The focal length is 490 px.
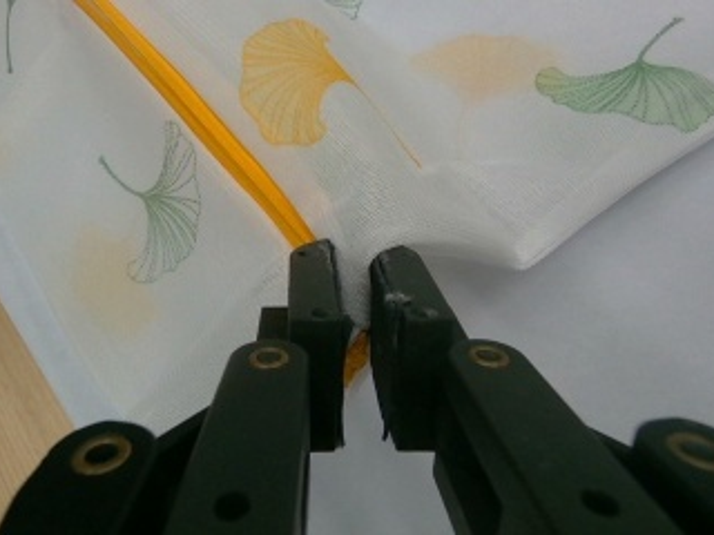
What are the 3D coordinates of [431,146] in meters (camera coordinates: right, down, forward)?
(0.025, -0.042, 0.168)

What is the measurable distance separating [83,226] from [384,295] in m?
0.149

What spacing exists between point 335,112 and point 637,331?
0.357ft

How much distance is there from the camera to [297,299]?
0.272 feet

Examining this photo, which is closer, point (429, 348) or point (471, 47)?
point (429, 348)

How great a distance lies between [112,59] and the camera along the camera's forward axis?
0.182 meters

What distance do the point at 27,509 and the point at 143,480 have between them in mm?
11

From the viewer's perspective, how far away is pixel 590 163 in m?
0.166

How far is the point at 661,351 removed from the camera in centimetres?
14.3

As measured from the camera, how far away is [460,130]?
176 millimetres

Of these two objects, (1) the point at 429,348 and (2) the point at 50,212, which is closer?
(1) the point at 429,348

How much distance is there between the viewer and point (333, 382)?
79 mm

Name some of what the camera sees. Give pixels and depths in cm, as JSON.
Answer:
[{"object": "orange zipper", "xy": [195, 119], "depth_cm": 16.3}]

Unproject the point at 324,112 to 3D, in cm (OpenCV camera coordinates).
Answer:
(-1.0, -4.6, 14.5)

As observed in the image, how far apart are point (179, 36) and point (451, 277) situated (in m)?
0.130

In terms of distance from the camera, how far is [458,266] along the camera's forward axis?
161mm

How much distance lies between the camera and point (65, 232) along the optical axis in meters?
0.186

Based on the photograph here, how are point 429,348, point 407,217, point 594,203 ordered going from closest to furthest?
point 429,348 < point 407,217 < point 594,203
